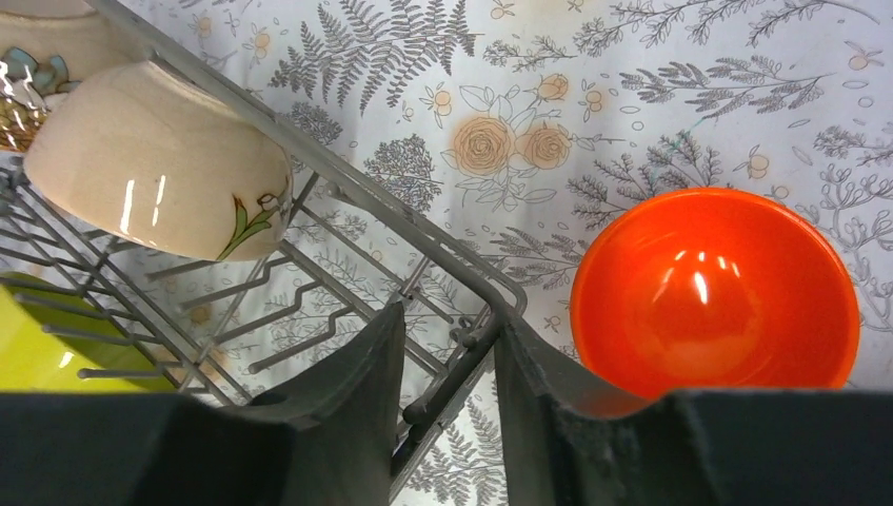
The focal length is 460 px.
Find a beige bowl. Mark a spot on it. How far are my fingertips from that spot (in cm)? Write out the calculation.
Where the fingertips would meet: pixel (448, 314), depth ~ 14.9 cm
Beige bowl: pixel (146, 158), depth ~ 15.8 cm
Ahead = object depth - fingertip depth = 15.8 - 14.9 = 0.9 cm
Right of the fingertips ~ -10.5 cm
Down from the fingertips ~ -5.3 cm
Straight-line distance = sqrt(ahead**2 + right**2 + down**2) = sqrt(0.9**2 + (-10.5)**2 + (-5.3)**2) = 11.8 cm
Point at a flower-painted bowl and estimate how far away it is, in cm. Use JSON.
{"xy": [63, 44], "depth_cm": 21.2}
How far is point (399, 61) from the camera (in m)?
0.314
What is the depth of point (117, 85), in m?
0.159
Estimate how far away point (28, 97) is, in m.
0.210
